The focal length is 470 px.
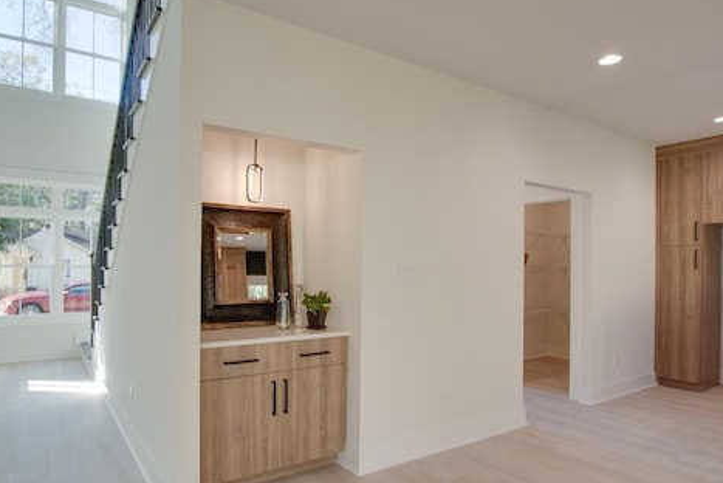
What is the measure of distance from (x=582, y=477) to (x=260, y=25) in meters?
3.41

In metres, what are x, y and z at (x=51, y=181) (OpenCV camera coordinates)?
(-4.38, -0.84, 6.27)

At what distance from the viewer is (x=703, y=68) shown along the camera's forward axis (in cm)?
362

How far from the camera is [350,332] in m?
3.09

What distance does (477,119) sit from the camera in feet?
12.5

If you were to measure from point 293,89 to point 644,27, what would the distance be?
2079 mm

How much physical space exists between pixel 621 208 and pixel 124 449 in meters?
5.25

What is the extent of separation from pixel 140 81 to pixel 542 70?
112 inches

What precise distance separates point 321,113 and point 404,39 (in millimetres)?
707

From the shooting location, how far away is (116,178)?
3.99m

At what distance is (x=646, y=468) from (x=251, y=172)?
3381 millimetres

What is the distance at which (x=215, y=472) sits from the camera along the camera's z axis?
249cm

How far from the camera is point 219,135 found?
3.23 meters

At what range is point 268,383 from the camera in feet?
8.89

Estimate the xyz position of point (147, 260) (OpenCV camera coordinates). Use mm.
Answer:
(-1377, 126, 2884)

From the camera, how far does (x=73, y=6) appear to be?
681 cm

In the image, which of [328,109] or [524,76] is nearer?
[328,109]

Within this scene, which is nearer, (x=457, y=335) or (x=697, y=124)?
(x=457, y=335)

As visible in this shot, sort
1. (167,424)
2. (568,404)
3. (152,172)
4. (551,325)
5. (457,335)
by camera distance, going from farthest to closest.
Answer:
(551,325) → (568,404) → (457,335) → (152,172) → (167,424)

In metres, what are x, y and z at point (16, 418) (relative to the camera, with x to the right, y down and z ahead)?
(-2.96, 1.52, 3.65)

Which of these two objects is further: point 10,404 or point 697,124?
point 697,124

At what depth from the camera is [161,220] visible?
262cm

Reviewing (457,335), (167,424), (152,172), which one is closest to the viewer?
(167,424)
